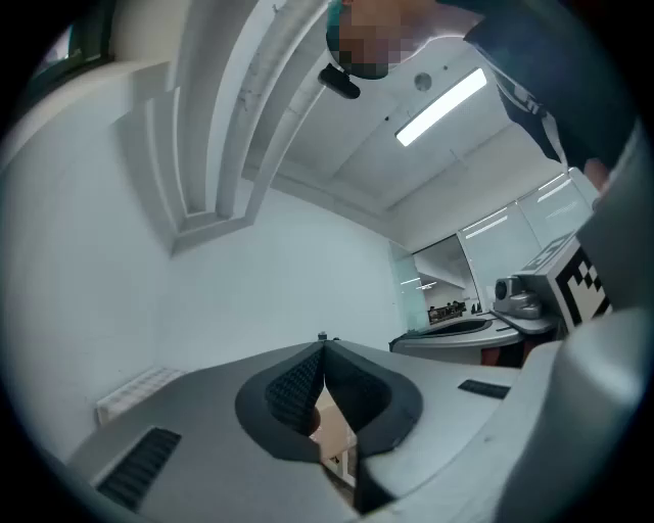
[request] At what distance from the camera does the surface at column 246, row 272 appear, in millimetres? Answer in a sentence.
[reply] The range from the camera to the surface at column 246, row 272 is 1076 mm.
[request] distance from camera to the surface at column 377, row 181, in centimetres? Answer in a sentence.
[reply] Looking through the camera, the surface at column 377, row 181 is about 252.6 cm away.
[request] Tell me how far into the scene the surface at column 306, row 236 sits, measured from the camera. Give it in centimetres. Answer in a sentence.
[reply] From the viewpoint of this photo, the surface at column 306, row 236 is 154.8 cm away.
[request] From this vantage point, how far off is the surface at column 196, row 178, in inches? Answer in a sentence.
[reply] The range from the camera to the surface at column 196, row 178 is 33.1 in.
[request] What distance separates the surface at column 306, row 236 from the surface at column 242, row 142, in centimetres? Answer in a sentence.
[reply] The surface at column 242, row 142 lies at a distance from the surface at column 306, row 236 of about 98.6 cm.
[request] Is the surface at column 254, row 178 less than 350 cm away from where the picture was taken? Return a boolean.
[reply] true
